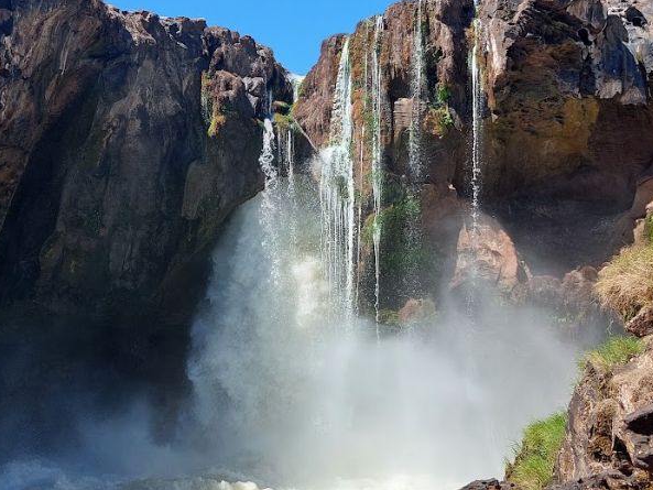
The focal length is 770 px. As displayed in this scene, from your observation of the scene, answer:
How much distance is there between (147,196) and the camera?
19391mm

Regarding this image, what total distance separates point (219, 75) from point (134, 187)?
3982 mm

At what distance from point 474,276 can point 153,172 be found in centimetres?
838

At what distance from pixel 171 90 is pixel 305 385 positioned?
8.32 m

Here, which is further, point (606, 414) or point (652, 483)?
point (606, 414)

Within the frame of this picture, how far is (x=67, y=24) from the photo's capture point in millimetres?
16805

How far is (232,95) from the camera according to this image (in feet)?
66.7

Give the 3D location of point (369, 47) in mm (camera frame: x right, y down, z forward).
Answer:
(1106, -5122, 19979)

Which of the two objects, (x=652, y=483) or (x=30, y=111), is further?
(x=30, y=111)

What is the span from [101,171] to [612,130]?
12.4 m

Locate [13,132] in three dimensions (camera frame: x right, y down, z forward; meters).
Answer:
(-6.70, -2.41, 16.27)

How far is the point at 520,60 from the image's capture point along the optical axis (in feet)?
58.0

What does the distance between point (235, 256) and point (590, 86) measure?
9.94 m

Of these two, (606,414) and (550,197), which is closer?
(606,414)

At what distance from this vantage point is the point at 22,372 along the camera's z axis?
19.1 meters

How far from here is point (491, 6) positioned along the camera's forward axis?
18.5 m

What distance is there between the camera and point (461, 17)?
19.1 m

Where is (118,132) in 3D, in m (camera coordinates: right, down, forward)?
(-5.14, -2.78, 18.85)

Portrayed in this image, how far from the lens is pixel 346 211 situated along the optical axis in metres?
19.7

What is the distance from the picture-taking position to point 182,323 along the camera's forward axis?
21124mm

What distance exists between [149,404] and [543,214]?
1147 cm

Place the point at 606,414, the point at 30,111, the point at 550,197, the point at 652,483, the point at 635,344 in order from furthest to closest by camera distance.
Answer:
the point at 550,197, the point at 30,111, the point at 635,344, the point at 606,414, the point at 652,483

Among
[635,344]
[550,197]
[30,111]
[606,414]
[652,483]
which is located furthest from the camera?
[550,197]
